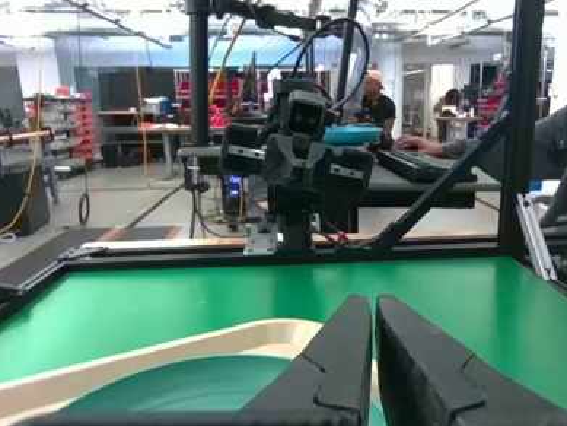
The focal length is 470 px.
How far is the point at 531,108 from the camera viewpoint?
2.245 ft

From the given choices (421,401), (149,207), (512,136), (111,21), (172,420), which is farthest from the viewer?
(111,21)

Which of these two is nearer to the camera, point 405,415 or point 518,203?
point 405,415

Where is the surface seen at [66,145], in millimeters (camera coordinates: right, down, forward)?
(-2012, -629, 4635)

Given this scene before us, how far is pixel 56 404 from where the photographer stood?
0.41 meters

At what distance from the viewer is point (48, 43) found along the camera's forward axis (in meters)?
4.65

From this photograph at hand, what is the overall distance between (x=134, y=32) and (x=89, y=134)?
105.1 cm

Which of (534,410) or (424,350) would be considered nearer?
(534,410)

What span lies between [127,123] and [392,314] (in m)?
5.09

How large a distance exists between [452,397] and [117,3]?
16.792ft

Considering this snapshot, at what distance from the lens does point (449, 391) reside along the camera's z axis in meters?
0.06

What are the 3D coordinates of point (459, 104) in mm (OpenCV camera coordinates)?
(1491, -916, 3883)

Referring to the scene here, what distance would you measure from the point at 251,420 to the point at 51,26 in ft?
17.40

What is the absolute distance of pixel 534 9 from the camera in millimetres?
642

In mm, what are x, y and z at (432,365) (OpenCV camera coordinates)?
(22, 23, 68)

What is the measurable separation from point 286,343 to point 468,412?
0.47 m

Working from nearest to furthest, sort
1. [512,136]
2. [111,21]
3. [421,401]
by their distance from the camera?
[421,401], [512,136], [111,21]

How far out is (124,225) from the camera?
308.1 cm

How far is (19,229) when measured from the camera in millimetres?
3260

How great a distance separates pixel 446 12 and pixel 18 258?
12.154 ft

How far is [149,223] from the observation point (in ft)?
10.16

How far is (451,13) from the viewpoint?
3947 millimetres

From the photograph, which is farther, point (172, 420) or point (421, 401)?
point (421, 401)
